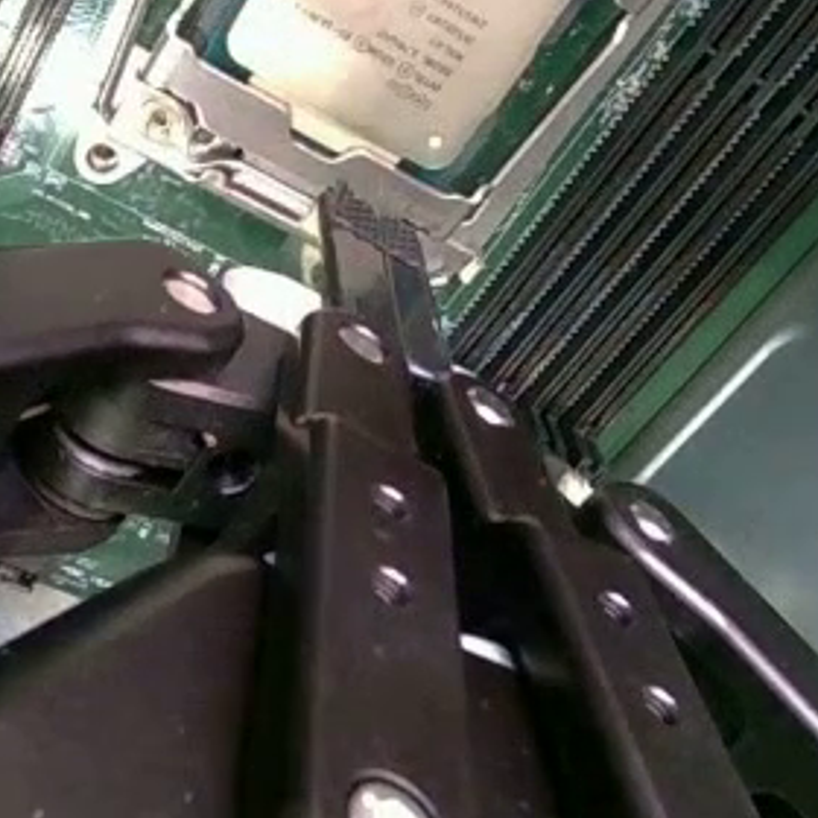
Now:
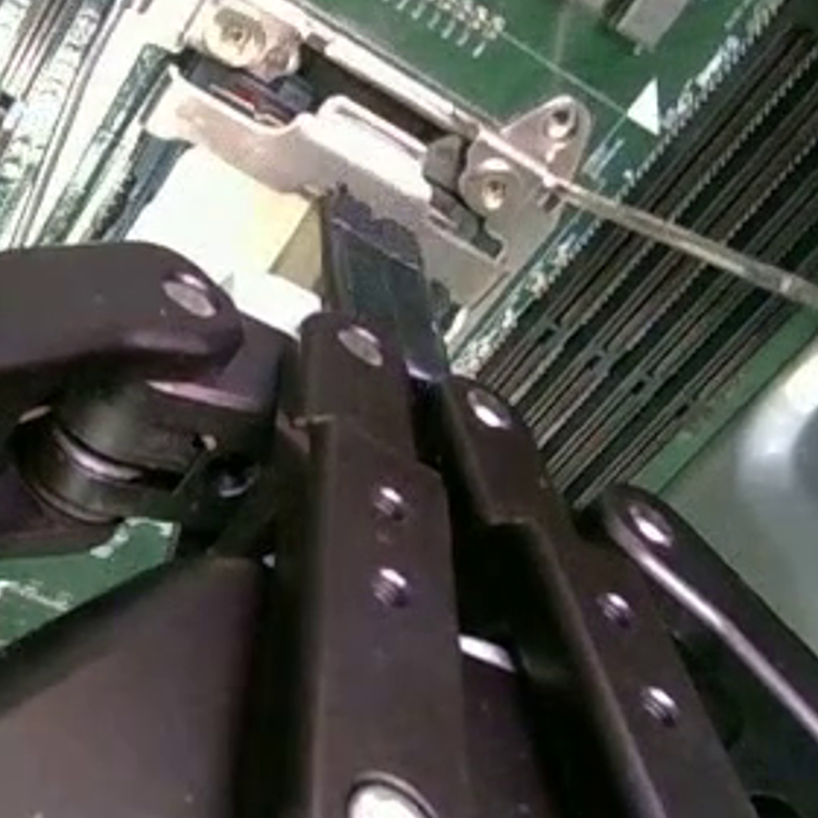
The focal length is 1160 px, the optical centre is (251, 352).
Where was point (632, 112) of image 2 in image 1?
out of view
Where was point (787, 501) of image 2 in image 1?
out of view
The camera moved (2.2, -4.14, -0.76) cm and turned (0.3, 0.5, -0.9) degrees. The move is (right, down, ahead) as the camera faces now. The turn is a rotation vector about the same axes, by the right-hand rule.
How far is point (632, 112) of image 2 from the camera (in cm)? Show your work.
In image 1: out of view, so can't triangulate
Depth by eye ≈ 17.7 cm
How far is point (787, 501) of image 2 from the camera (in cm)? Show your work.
In image 1: out of view, so can't triangulate
Depth by eye ≈ 19.4 cm
